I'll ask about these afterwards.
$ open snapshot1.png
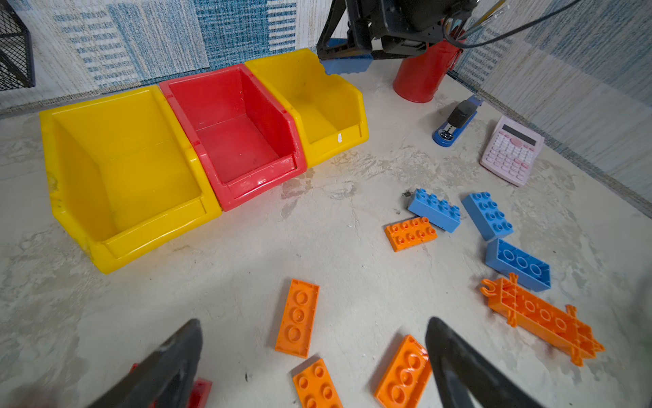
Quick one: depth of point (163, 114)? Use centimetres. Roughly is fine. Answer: 27 cm
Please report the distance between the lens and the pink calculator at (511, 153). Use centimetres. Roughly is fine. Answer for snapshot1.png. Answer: 41 cm
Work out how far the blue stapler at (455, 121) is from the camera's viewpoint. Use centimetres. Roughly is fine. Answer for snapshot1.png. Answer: 39 cm
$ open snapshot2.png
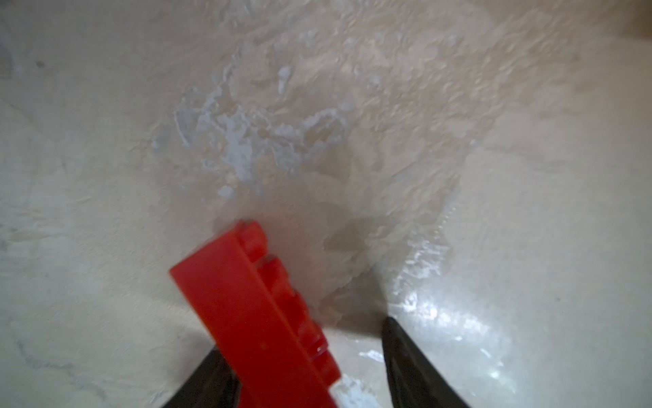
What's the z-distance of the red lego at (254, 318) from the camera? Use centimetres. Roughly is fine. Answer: 6 cm
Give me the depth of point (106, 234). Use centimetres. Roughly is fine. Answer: 10 cm
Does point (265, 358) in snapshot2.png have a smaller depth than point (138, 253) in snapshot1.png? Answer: Yes
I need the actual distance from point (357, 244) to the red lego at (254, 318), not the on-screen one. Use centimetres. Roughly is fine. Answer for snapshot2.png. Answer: 5 cm
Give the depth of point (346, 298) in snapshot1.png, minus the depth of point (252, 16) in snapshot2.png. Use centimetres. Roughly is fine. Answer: 18 cm
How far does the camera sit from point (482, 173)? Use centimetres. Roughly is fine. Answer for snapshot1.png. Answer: 39 cm
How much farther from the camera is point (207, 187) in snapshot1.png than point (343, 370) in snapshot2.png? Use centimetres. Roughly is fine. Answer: 15 cm
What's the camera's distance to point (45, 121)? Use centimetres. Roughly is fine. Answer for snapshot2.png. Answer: 10 cm
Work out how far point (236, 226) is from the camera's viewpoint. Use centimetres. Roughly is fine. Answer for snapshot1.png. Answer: 29 cm
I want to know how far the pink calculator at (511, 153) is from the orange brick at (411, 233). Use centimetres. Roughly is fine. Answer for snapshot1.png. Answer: 28 cm
